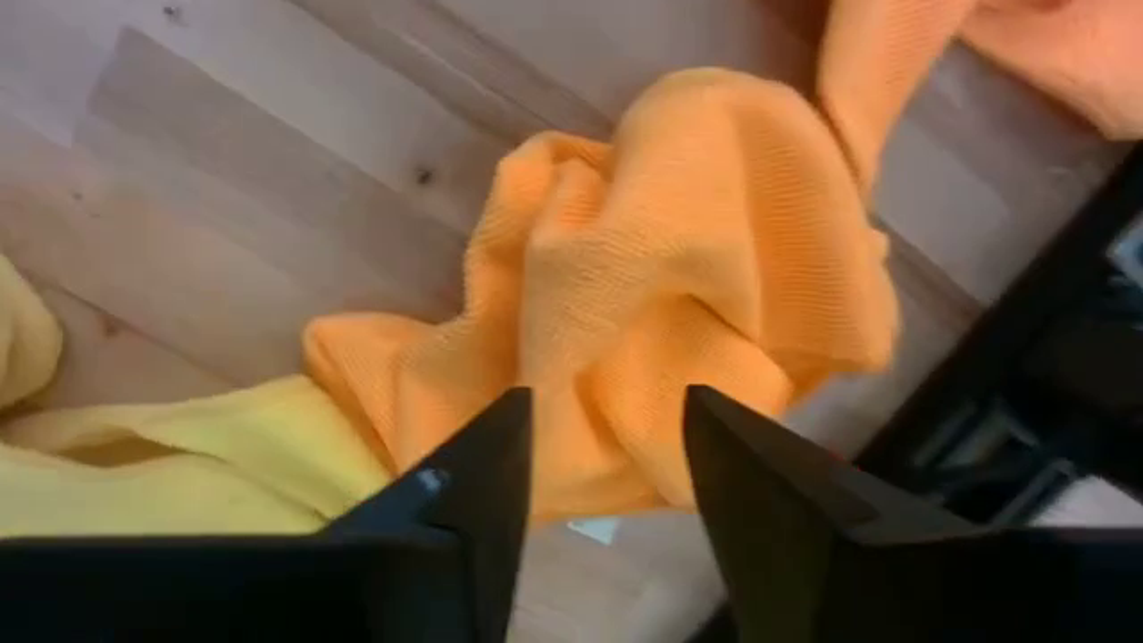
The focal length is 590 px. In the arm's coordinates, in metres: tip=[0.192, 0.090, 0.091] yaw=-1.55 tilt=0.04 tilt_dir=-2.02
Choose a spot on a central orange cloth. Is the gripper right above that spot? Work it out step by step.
Central orange cloth: at (675, 259)
Going straight down, the gripper lands at: (605, 336)
Gap right in the image ≈ 0.015 m
Gap up in the image ≈ 0.021 m
Image right, in the arm's axes = (cos(yaw), sin(yaw)) = (cos(-1.55), sin(-1.55)) = (0.021, -1.000)
Image up, in the arm's axes = (-sin(yaw), cos(yaw)) = (1.000, 0.021)
Move = gap right × image right + gap up × image up = 0.015 × (0.021, -1.000) + 0.021 × (1.000, 0.021) = (0.021, -0.015) m
New position = tip + move = (0.192, 0.090) + (0.021, -0.015) = (0.213, 0.075) m
Length of the move = √(0.021² + (-0.015)²) = 0.026 m
Lined up (within 0.02 m)? 0.026 ≥ 0.02, so no
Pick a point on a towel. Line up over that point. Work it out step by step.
Towel: at (247, 461)
Going straight down, the gripper lands at: (605, 336)
Gap right in the image ≈ -0.117 m
Gap up in the image ≈ -0.063 m
Image right, in the arm's axes = (cos(yaw), sin(yaw)) = (cos(-1.55), sin(-1.55)) = (0.021, -1.000)
Image up, in the arm's axes = (-sin(yaw), cos(yaw)) = (1.000, 0.021)
Move = gap right × image right + gap up × image up = -0.117 × (0.021, -1.000) + (-0.063) × (1.000, 0.021) = (-0.065, 0.116) m
New position = tip + move = (0.192, 0.090) + (-0.065, 0.116) = (0.127, 0.206) m
Length of the move = √((-0.065)² + 0.116²) = 0.133 m
Lined up to begin with (within 0.02 m)? 0.133 ≥ 0.02, so no
